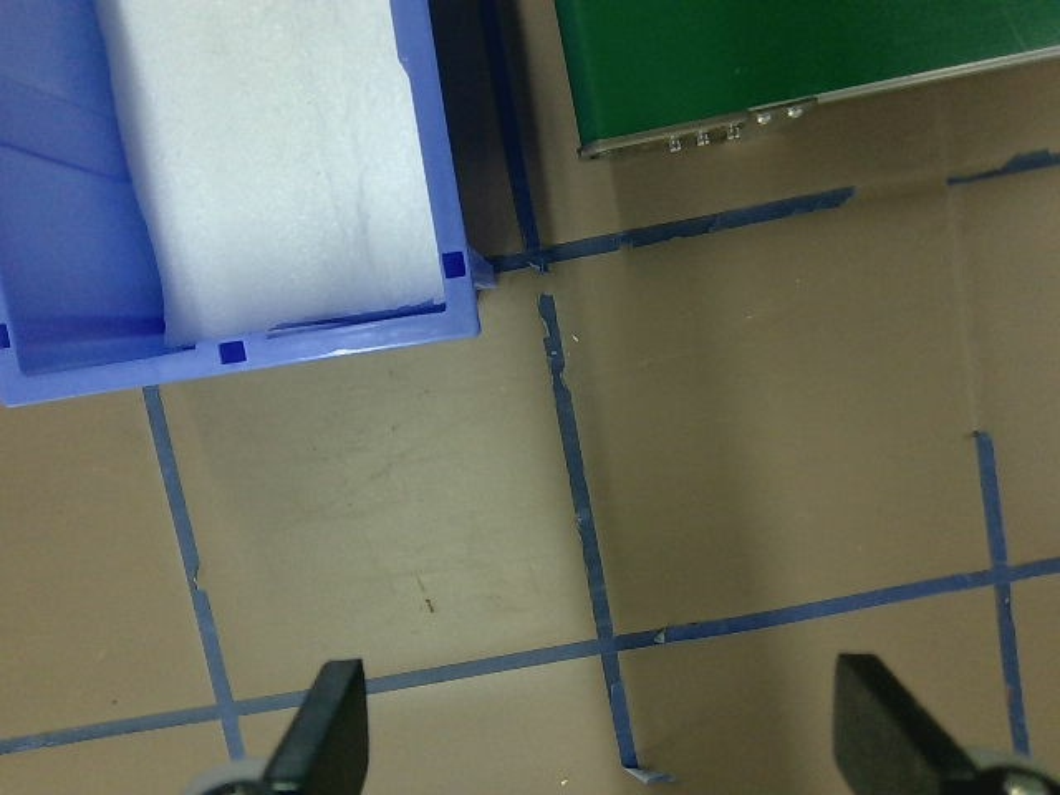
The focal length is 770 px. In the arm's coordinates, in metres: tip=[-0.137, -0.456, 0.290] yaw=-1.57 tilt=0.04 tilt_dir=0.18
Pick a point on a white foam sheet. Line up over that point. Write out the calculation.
White foam sheet: at (267, 116)
Spot straight below the gripper: (563, 460)
Gap right in the picture: about -0.154 m
Gap up in the picture: about 0.191 m
Picture right, in the arm's axes = (cos(yaw), sin(yaw)) = (cos(-1.57), sin(-1.57)) = (0.001, -1.000)
Picture up, in the arm's axes = (-sin(yaw), cos(yaw)) = (1.000, 0.001)
Move = gap right * picture right + gap up * picture up = -0.154 * (0.001, -1.000) + 0.191 * (1.000, 0.001) = (0.191, 0.154) m
Target = tip + move = (-0.137, -0.456) + (0.191, 0.154) = (0.054, -0.302) m
Length of the move = sqrt(0.191^2 + 0.154^2) = 0.245 m
Already lined up (within 0.02 m)? 0.245 >= 0.02, so no
